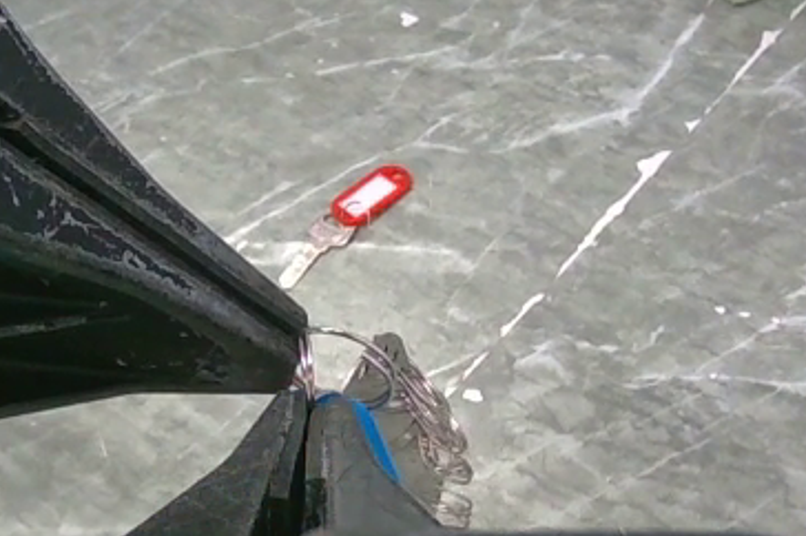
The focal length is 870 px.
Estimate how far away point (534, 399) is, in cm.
38.4
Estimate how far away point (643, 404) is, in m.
0.377
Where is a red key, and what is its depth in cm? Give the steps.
Location: (381, 187)
Opposite edges: (336, 221), (407, 170)
Size in pixels = √((407 − 336)² + (221 − 170)²) = 87 px
Real size ≈ 4.8 cm
Distance = focal length × real size / size in pixels = 870 × 4.8 / 87 = 48.0 cm
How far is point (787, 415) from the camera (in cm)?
36.6
